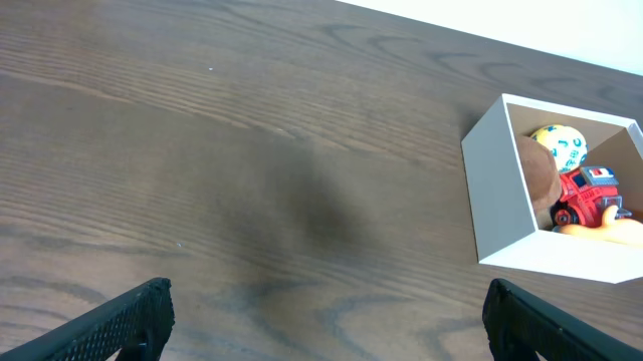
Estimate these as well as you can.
> Give the horizontal offset in the image from the fingertips to the box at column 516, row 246. In centimeters, please.
right by 20.2 cm
> Left/right offset of the ball with respect to the end effector? In centimeters, please.
right by 29.0 cm
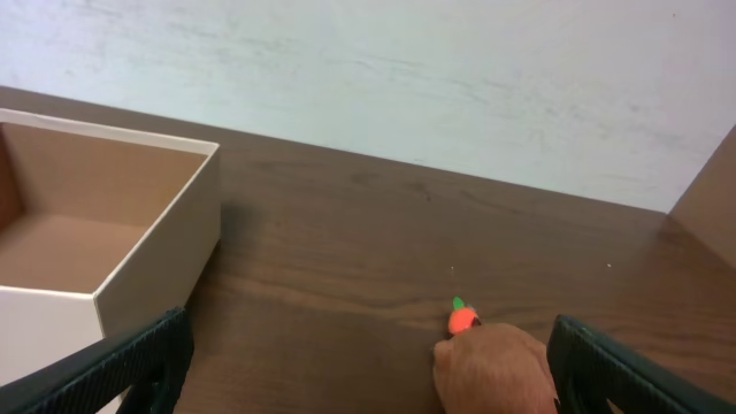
> Give the horizontal offset in the image from the fingertips to the box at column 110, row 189. In centimeters, please.
left by 23.2 cm
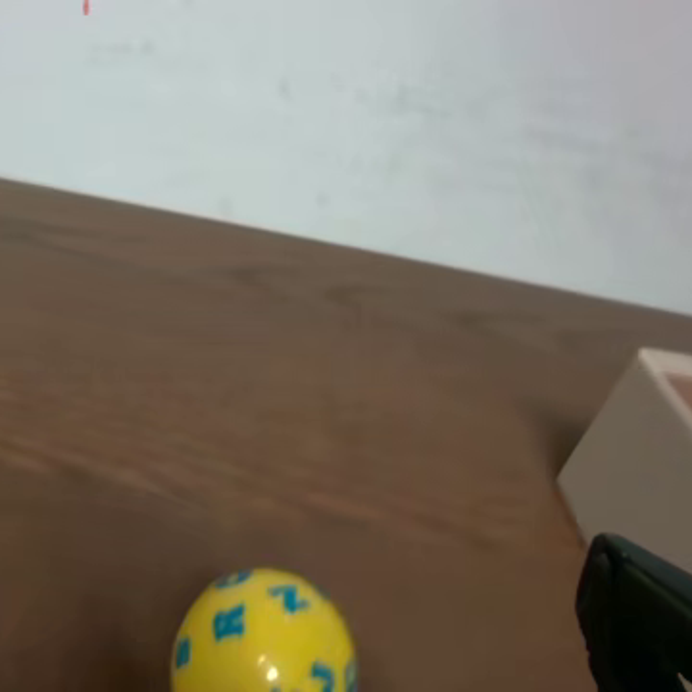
> Give the horizontal offset in the image from the fingertips to the yellow ball. In centimeters, please.
left by 0.4 cm
